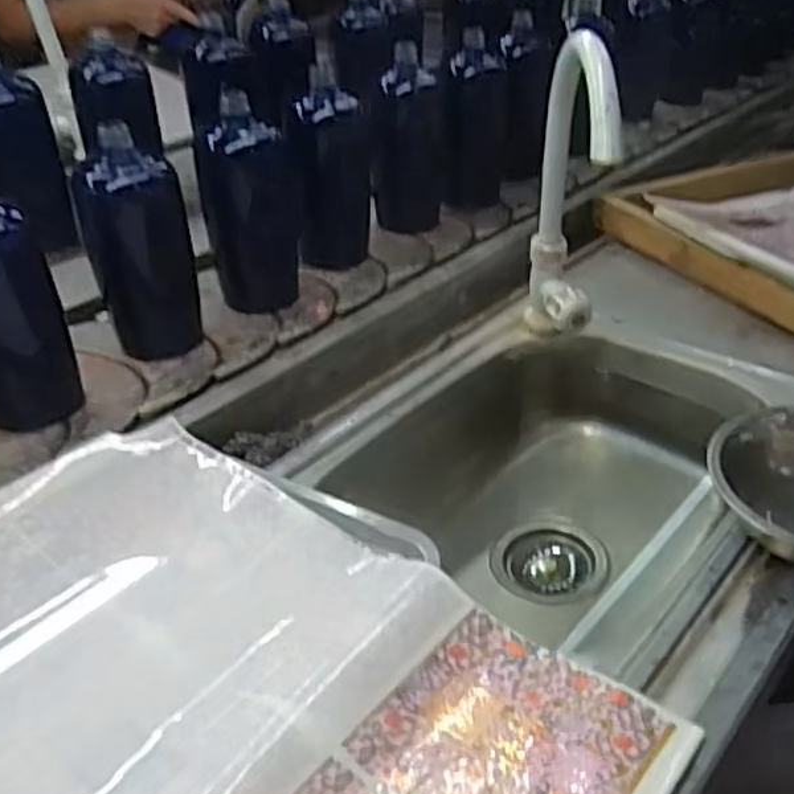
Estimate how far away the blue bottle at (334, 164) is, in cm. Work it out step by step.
Opposite edges: (319, 57), (344, 271)
True size ≈ 22.0 cm
Size in the image = sqrt((344 - 319)^2 + (271 - 57)^2) = 215 px
Focal length ≈ 860 px
Depth = focal length * true size / size in the image = 860 * 22.0 / 215 = 88.0 cm
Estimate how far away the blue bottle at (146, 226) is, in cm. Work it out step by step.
Opposite edges: (112, 122), (161, 361)
True size ≈ 21.1 cm
Size in the image = sqrt((161 - 112)^2 + (361 - 122)^2) = 244 px
Depth = focal length * true size / size in the image = 860 * 21.1 / 244 = 74.4 cm
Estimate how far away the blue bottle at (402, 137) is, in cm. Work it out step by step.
Opposite edges: (405, 40), (411, 234)
True size ≈ 21.8 cm
Size in the image = sqrt((411 - 405)^2 + (234 - 40)^2) = 194 px
Depth = focal length * true size / size in the image = 860 * 21.8 / 194 = 96.6 cm
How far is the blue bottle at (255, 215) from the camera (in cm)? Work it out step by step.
Opposite edges: (237, 88), (265, 313)
True size ≈ 21.5 cm
Size in the image = sqrt((265 - 237)^2 + (313 - 88)^2) = 227 px
Depth = focal length * true size / size in the image = 860 * 21.5 / 227 = 81.5 cm
